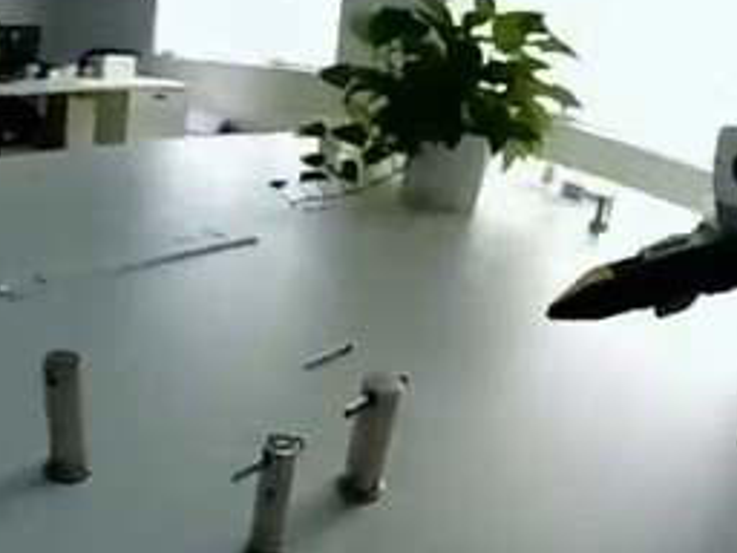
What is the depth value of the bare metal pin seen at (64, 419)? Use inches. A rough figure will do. 10 inches.
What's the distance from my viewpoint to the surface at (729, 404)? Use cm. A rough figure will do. 50 centimetres.
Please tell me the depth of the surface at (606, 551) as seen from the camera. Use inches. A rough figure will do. 12 inches.
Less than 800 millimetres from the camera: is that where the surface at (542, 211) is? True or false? False.
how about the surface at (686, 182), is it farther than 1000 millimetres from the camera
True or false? True.
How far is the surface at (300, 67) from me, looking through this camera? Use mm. 3337 millimetres.
